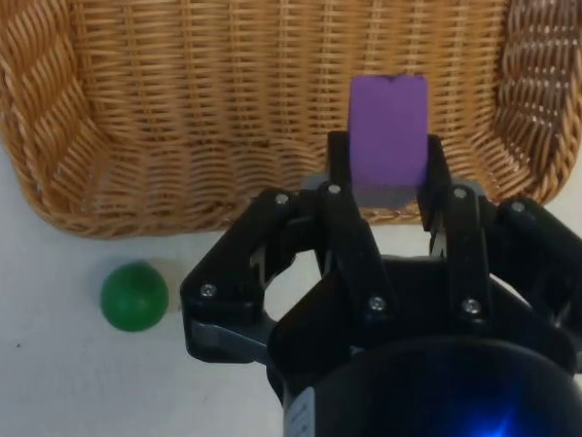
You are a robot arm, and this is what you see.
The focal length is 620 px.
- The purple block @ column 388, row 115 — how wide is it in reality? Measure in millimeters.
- 26mm
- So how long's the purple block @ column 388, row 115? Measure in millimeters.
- 44mm
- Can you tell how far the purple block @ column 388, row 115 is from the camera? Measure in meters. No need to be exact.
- 0.21m
